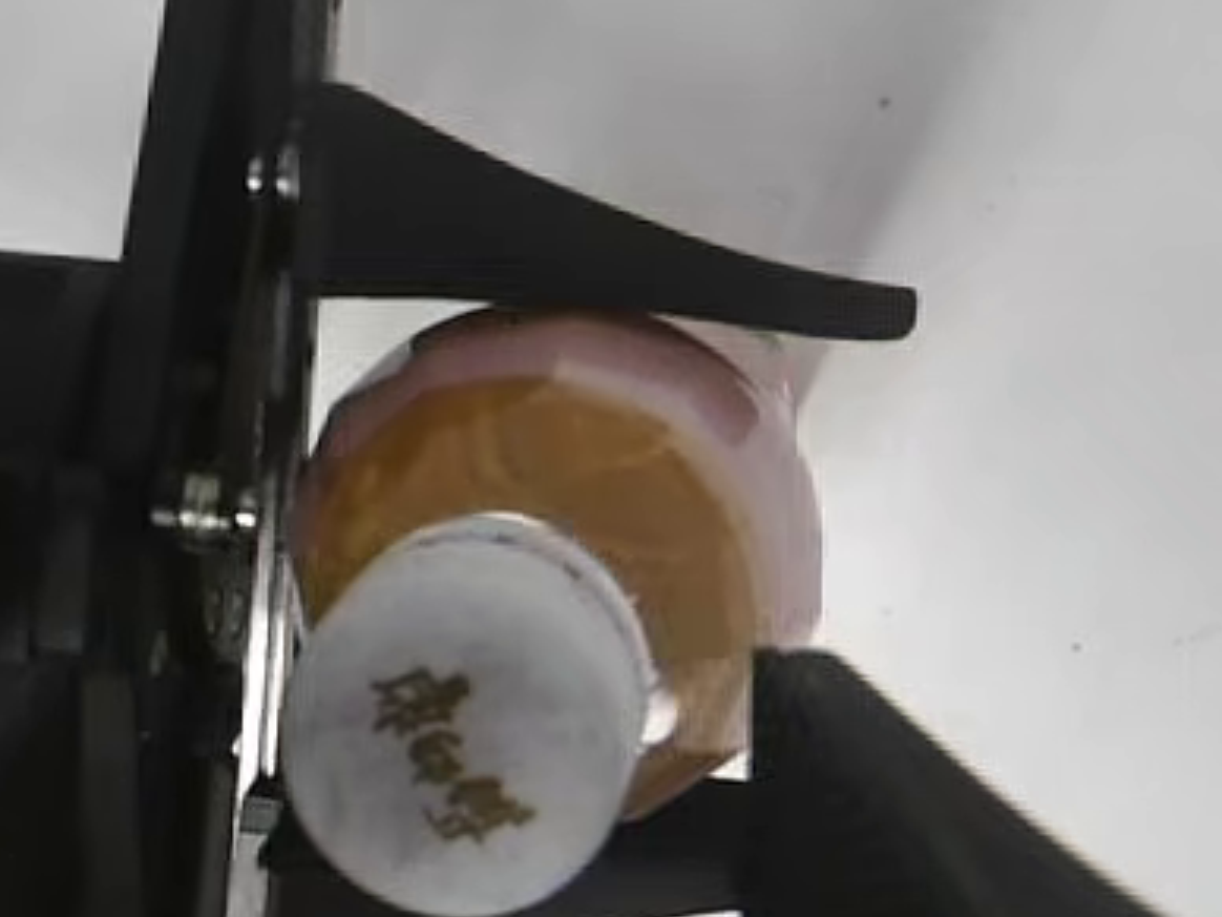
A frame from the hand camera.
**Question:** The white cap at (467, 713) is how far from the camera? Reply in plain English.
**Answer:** The estimated depth of the white cap at (467, 713) from the camera is 12.2 cm.

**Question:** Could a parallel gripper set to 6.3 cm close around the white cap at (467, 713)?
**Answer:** Yes

